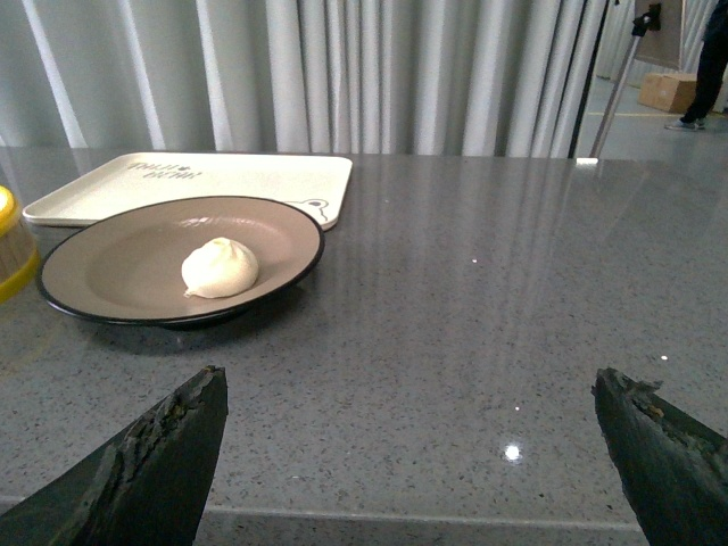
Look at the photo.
the camera and point x=90, y=365 less than 20 in apart? Yes
What's the camera's distance to point x=530, y=429, in inches? Round it. 11
Let me check the distance from point x=31, y=428 to point x=245, y=313. (in inches) Round it. 6
the camera and point x=223, y=494 less than 4.5 in apart? No
Give the depth of point x=245, y=313 relative to the camera. (in inches) Round it. 15
Point x=31, y=428: less than 19 in from camera? Yes
I'm wondering how far point x=223, y=494 is from point x=530, y=429. (in inches) Round it. 7
